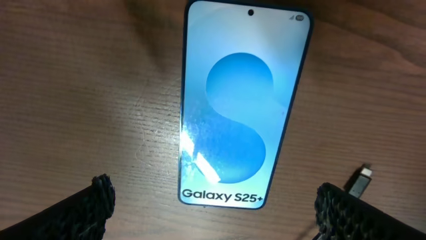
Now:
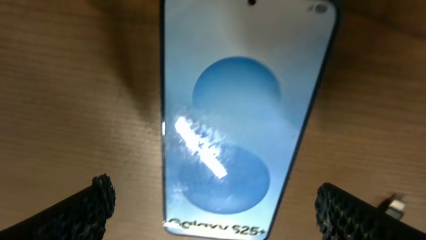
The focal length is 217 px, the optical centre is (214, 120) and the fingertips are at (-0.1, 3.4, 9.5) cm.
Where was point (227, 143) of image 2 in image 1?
[232, 121]
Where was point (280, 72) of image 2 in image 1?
[271, 63]
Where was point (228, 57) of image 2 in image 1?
[234, 53]
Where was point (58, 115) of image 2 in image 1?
[95, 101]
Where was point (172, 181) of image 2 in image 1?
[187, 155]
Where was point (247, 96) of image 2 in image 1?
[248, 82]
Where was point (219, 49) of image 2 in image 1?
[227, 47]
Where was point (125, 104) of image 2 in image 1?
[151, 91]
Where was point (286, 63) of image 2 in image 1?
[276, 56]
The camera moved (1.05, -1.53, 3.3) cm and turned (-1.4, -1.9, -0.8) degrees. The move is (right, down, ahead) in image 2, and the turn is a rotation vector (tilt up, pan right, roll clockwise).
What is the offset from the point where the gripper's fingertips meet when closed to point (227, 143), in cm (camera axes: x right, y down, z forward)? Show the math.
Match in image 1: (232, 121)
Lens distortion: small
Corrected for the turn = (232, 121) rotated by (1.4, 1.9, 0.8) degrees = (239, 116)
Shift in y = 116 − 143 = -27 px
Pixels from centre = 116 − 120 = -4 px
Depth = (focal length × move down − pixels from centre × move ahead) / shift = (217 × (-1.53) − (-4) × 3.3) / (-27) = (-332.01 − (-13.2)) / (-27) = -318.81 / (-27) = 11.8 cm
Right of the camera = (x − centre x) × depth / focal length = (227 − 214) × 11.8 / 217 = 0.7 cm
Down from the camera = (y − centre y) × depth / focal length = (143 − 120) × 11.8 / 217 = 1.3 cm
From the fingertips = (right, down, depth) − fingertips = (0.7, 1.3, 11.8) − (-0.1, 3.4, 9.5) = (0.8, -2.1, 2.3) cm
Between the fingers? no
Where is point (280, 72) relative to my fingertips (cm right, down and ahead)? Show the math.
Match in image 1: (271, 63)
Lens distortion: small
Corrected for the turn = (271, 63) rotated by (1.4, 1.9, 0.8) degrees = (280, 58)
Shift in y = 58 − 72 = -14 px
Pixels from centre = 58 − 120 = -62 px
Depth = (focal length × move down − pixels from centre × move ahead) / shift = (217 × (-1.53) − (-62) × 3.3) / (-14) = (-332.01 − (-204.6)) / (-14) = -127.41 / (-14) = 9.1 cm
Right of the camera = (x − centre x) × depth / focal length = (280 − 214) × 9.1 / 217 = 2.8 cm
Down from the camera = (y − centre y) × depth / focal length = (72 − 120) × 9.1 / 217 = -2.0 cm
From the fingertips = (right, down, depth) − fingertips = (2.8, -2.0, 9.1) − (-0.1, 3.4, 9.5) = (2.9, -5.4, -0.4) cm
Between the fingers? no
